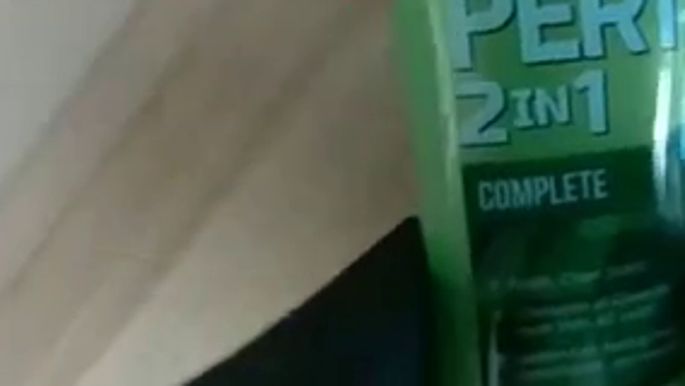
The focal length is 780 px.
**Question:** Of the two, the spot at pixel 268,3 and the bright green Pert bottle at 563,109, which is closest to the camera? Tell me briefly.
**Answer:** The bright green Pert bottle at 563,109 is in front.

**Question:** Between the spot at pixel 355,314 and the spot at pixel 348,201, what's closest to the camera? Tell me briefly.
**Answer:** The spot at pixel 355,314 sits closer.

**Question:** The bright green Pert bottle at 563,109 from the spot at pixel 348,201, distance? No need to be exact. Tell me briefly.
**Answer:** It's about 0.04 meters.

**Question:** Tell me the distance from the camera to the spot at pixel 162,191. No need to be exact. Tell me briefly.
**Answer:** That's 0.11 meters.

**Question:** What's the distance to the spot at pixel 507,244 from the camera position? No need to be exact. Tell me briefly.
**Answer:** Estimated at 0.08 meters.

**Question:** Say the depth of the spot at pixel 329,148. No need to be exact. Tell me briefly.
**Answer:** Close to 0.11 meters.

